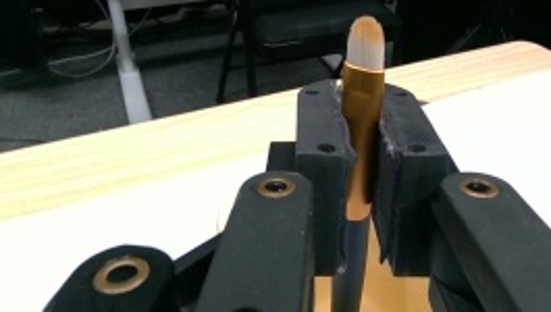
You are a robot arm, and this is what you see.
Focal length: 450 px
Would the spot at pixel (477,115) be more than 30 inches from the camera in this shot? nope
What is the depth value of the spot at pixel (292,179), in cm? 7.8 centimetres
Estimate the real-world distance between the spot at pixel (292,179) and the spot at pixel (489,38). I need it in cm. 142.6 centimetres
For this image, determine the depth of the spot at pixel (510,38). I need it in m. 1.278 metres
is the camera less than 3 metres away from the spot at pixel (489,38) yep
